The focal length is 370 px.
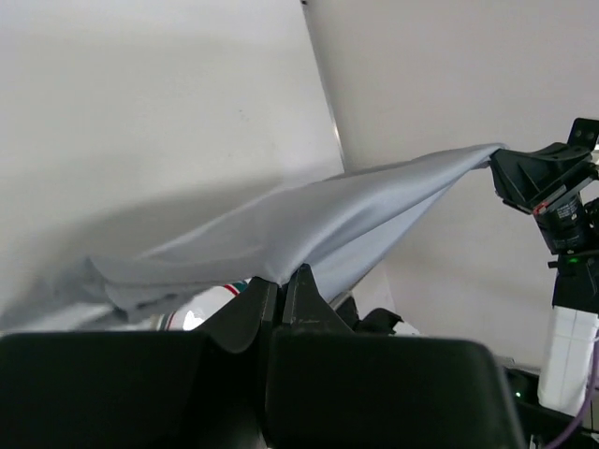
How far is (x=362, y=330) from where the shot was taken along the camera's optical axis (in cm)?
80.0

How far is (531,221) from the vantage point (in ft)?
2.56

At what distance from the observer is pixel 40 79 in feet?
1.36

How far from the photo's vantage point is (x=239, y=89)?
65.8 cm

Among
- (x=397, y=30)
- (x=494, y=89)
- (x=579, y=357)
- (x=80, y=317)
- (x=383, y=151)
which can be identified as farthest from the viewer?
(x=383, y=151)

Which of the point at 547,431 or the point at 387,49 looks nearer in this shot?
the point at 547,431

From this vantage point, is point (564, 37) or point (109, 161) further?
point (564, 37)

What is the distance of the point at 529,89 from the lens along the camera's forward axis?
2.293 feet

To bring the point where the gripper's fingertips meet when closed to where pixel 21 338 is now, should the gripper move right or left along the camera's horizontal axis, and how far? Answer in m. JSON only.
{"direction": "left", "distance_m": 0.020}

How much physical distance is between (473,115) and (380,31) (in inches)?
11.00

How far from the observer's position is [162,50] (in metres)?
0.54

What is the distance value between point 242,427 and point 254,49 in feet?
2.42

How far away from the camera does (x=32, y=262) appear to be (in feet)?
1.31

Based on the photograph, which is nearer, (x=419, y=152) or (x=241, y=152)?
(x=241, y=152)

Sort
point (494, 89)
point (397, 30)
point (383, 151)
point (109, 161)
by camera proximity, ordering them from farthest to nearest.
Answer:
point (383, 151), point (397, 30), point (494, 89), point (109, 161)

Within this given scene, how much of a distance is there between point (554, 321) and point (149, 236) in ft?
1.94

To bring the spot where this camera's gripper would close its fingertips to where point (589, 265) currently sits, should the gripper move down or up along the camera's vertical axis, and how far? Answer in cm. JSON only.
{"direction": "down", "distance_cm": 3.2}

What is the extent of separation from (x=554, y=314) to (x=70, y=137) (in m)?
0.69

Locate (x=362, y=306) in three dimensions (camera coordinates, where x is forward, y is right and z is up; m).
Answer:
(0.939, 0.161, -0.200)

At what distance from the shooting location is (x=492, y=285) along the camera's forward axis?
34.54 inches

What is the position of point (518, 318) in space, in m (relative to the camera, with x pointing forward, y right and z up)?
(0.869, 0.521, -0.216)

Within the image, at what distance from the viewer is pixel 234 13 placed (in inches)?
26.17

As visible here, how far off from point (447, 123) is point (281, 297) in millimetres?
812

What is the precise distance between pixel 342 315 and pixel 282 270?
76.3 centimetres

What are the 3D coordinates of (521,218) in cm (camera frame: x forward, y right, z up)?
(78.9, 48.1, 2.1)

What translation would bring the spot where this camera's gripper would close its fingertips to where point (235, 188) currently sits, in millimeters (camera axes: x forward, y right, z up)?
(486, -105, 85)

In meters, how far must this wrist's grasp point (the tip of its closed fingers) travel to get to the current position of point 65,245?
0.39
